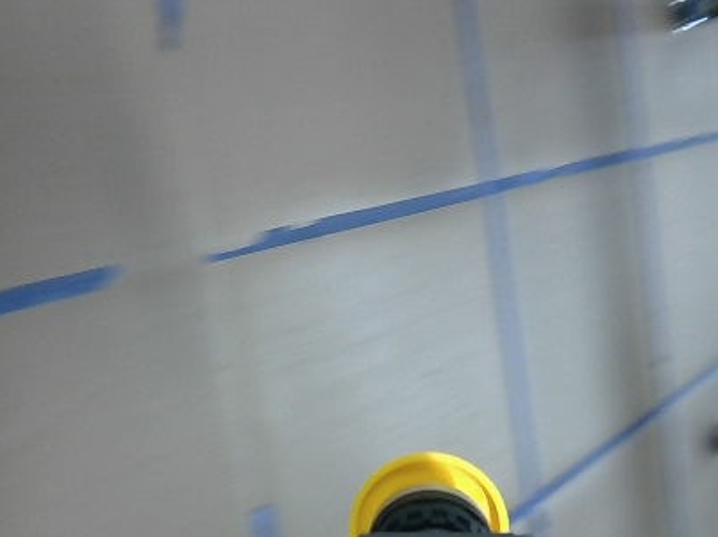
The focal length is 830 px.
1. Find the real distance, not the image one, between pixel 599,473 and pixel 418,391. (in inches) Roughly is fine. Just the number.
10
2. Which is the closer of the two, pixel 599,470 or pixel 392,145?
pixel 392,145
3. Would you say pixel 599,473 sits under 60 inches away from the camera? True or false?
True.
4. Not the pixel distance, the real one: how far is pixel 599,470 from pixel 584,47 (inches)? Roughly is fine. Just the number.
14
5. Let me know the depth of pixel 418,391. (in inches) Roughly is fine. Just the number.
21
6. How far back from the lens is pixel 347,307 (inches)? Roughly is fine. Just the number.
20
